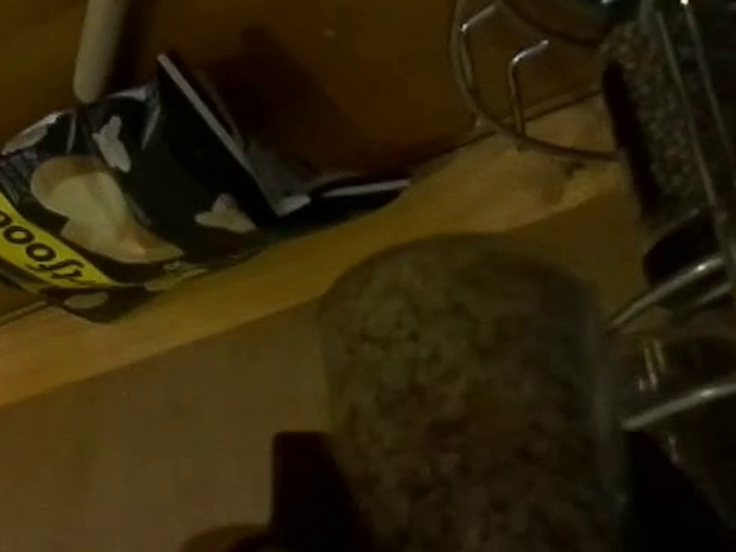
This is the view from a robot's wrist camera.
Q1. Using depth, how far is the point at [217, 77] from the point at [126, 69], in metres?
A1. About 0.03 m.

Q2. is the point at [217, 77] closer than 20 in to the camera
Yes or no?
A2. Yes

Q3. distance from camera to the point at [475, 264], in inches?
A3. It's about 6 in away.

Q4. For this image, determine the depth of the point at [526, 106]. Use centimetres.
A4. Estimated at 42 cm.

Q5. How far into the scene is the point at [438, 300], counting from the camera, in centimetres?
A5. The point at [438, 300] sits about 16 cm away.

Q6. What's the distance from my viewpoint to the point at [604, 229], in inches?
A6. It's about 16 in away.

